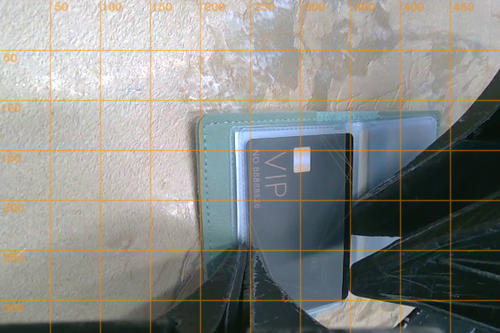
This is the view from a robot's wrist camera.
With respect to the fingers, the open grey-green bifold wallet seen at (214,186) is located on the left.
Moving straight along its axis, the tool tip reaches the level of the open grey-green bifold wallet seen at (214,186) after 0.014 m.
